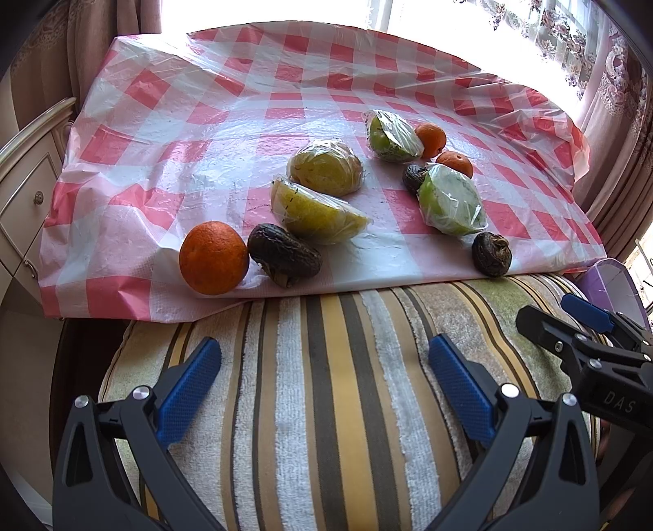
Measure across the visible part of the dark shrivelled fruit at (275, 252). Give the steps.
True size ≈ 3.8 cm
Opposite edges: (249, 236), (312, 277)
Size in the image = √((312 - 249)² + (277 - 236)²) = 75 px
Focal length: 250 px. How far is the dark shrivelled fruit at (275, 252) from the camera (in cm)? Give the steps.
Distance from the camera = focal length × true size / size in the image = 250 × 3.8 / 75 = 12.7 cm
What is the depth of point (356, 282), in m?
0.15
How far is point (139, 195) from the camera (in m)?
0.16
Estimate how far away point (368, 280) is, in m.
0.15
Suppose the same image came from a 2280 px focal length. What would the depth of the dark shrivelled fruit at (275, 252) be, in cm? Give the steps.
Distance from the camera = focal length × true size / size in the image = 2280 × 3.8 / 75 = 115.5 cm
